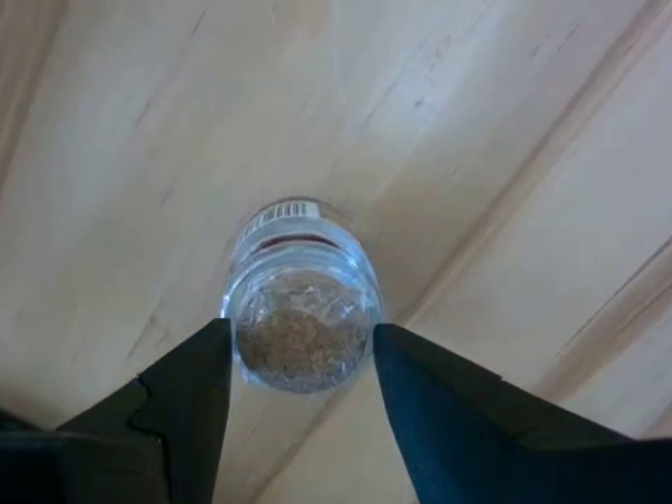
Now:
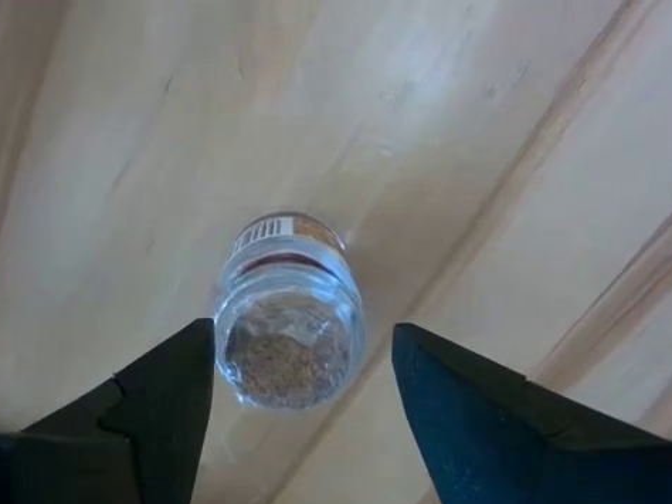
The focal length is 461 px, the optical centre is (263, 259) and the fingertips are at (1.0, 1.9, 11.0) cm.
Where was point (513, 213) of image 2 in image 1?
[522, 215]
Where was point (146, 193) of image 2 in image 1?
[164, 143]
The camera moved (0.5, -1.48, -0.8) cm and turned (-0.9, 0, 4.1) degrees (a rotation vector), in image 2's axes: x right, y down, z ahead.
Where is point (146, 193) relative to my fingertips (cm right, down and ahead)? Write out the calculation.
In image 1: (164, 143)
Lens distortion: small
Corrected for the turn = (164, 143) rotated by (0.9, 0, -4.1) degrees = (155, 143)
Disparity in y = 143 - 193 = -50 px
Pixels from centre = 143 - 259 = -116 px
Depth = (focal length * move down - pixels from centre * move ahead) / disparity = (461 * (-1.48) - (-116) * (-0.8)) / (-50) = (-682.28 - 92.8) / (-50) = -775.08 / (-50) = 15.5 cm
Right of the camera = (x - centre x) * depth / focal length = (146 - 263) * 15.5 / 461 = -3.9 cm
Down from the camera = (y - centre y) * depth / focal length = (193 - 259) * 15.5 / 461 = -2.2 cm
Offset = (right, down, depth) - fingertips = (-3.9, -2.2, 15.5) - (1.0, 1.9, 11.0) = (-4.9, -4.1, 4.5) cm
Between the fingers? no
